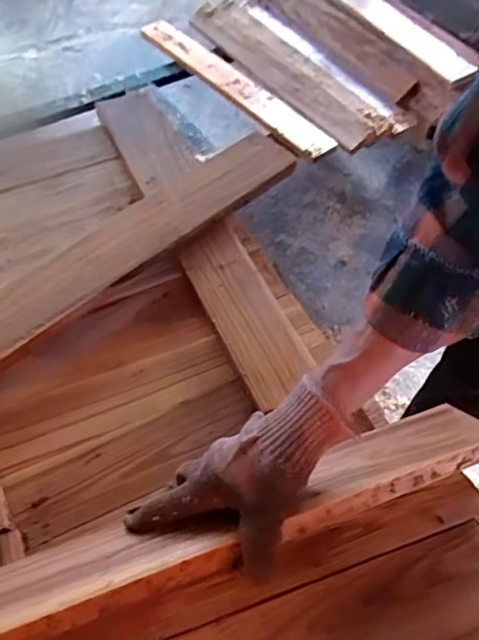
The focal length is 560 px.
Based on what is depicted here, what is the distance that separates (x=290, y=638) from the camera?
14.84 inches

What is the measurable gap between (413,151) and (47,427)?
1342mm

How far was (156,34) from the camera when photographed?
5.055ft

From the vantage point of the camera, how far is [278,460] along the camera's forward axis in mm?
367

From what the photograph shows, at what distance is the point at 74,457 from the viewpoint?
1.624 ft

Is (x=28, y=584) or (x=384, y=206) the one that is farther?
(x=384, y=206)

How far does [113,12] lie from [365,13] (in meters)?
1.026

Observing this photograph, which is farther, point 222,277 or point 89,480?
point 222,277

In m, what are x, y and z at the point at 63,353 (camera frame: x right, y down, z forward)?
(-0.176, 0.036, 0.560)

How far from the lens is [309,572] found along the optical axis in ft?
1.330

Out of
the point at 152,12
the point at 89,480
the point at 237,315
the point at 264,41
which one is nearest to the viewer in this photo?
the point at 89,480

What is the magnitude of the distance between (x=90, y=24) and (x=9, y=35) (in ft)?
0.903

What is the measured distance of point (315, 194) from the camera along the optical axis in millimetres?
1473

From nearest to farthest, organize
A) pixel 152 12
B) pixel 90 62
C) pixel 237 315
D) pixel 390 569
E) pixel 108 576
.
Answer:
1. pixel 108 576
2. pixel 390 569
3. pixel 237 315
4. pixel 90 62
5. pixel 152 12

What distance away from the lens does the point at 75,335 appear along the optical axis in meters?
0.573

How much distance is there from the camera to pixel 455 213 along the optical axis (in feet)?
1.218

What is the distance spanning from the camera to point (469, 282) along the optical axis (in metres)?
0.358

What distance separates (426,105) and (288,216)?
383 mm

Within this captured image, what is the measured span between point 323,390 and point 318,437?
32 millimetres

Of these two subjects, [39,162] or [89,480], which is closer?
[89,480]

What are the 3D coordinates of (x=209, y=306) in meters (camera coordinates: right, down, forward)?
(-0.031, -0.010, 0.578)

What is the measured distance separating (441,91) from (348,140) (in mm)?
283

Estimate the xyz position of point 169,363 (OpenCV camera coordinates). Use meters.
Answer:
(-0.070, 0.046, 0.561)
